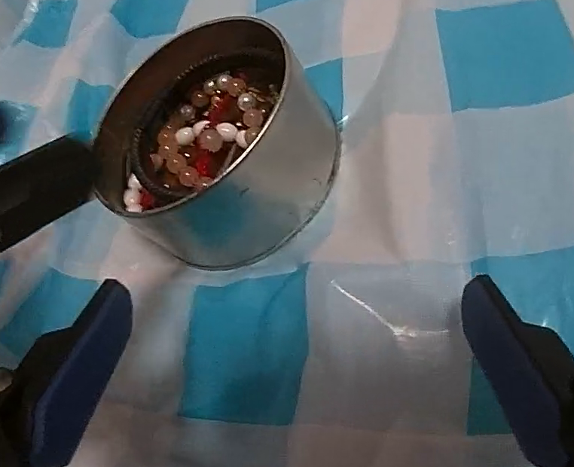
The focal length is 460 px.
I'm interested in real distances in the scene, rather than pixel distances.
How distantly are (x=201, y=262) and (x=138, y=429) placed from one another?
73 mm

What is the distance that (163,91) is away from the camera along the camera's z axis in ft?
0.689

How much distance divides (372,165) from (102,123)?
0.122 m

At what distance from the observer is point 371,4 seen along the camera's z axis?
0.219 meters

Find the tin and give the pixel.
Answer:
(219,151)

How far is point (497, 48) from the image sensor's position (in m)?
0.157

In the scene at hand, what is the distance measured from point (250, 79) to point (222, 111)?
19 millimetres

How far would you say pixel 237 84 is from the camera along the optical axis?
19.5cm

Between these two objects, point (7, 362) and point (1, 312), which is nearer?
point (7, 362)

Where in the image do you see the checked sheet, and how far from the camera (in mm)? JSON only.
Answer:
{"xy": [557, 123], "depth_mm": 136}

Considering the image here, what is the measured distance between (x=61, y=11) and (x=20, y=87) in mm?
79

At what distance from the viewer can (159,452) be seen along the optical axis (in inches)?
6.11

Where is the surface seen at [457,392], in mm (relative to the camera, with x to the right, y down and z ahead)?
(49, 48, 126)

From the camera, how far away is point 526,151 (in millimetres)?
138

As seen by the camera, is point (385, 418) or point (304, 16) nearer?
point (385, 418)

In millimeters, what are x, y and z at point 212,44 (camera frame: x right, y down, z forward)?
(-35, -85, 196)

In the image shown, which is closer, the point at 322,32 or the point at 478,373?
the point at 478,373

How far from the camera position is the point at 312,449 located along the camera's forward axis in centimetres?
13.4

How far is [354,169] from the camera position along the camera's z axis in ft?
0.576
